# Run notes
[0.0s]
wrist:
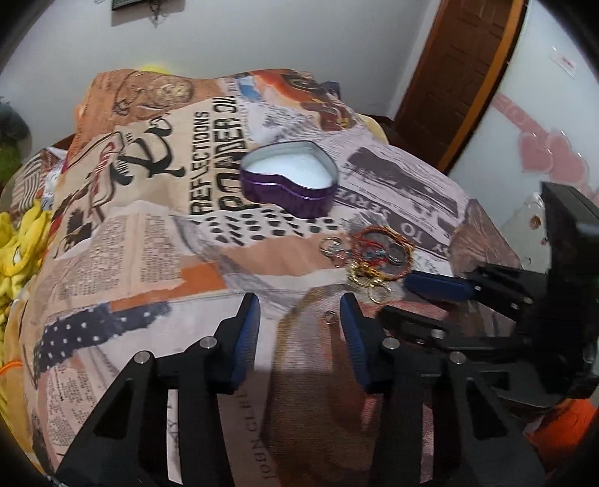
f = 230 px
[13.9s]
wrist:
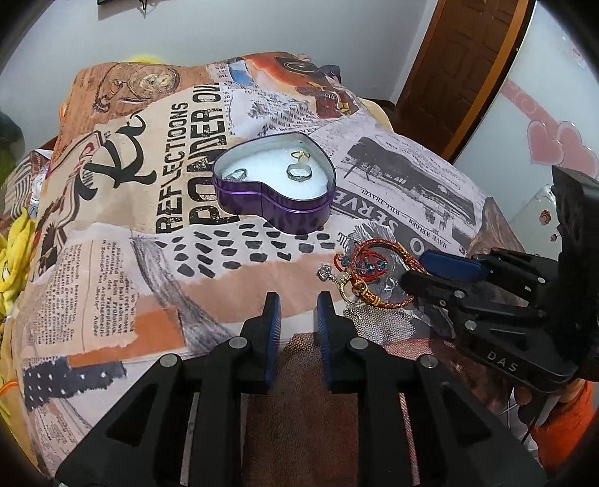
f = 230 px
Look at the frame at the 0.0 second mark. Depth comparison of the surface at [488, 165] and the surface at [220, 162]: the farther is the surface at [488, 165].
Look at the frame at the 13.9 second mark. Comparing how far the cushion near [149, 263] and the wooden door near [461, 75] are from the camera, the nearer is the cushion.
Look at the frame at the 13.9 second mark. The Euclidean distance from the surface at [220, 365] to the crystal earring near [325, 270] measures 10.6 cm.
